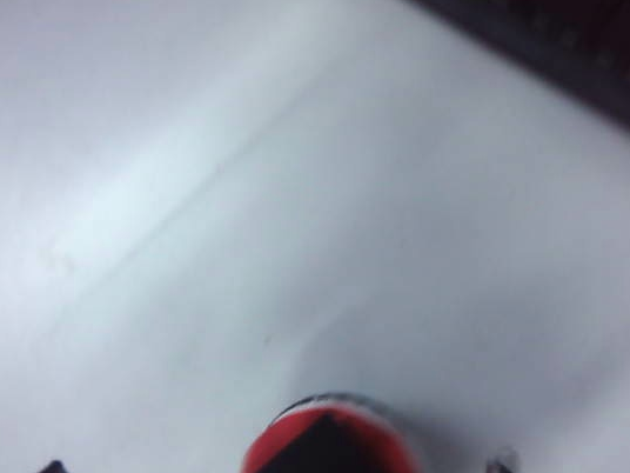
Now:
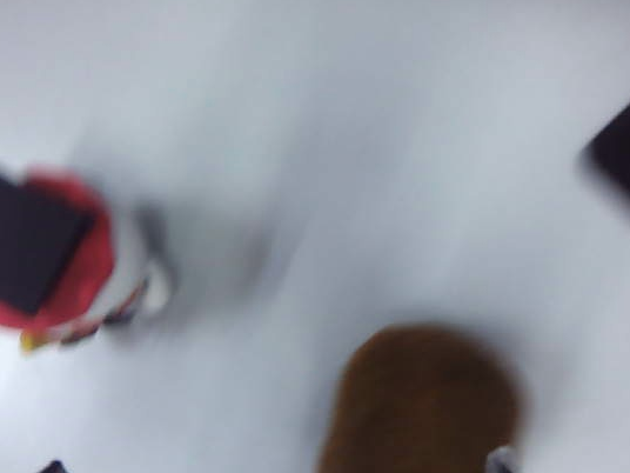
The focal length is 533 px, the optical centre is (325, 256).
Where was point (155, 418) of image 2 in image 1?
out of view
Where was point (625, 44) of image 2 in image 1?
out of view
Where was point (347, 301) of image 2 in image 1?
out of view
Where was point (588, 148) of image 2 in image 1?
out of view
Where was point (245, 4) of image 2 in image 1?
[593, 228]
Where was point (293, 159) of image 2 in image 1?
[585, 429]
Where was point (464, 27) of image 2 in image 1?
out of view
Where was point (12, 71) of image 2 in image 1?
[303, 181]
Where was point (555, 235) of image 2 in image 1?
out of view
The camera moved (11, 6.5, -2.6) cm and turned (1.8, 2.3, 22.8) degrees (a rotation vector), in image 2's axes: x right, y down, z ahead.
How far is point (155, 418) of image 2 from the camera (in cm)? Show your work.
Same point in image 1: out of view, so can't triangulate
Estimated depth ≈ 20.8 cm
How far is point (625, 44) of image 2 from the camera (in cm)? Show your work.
Same point in image 1: out of view, so can't triangulate
Estimated depth ≈ 19.7 cm
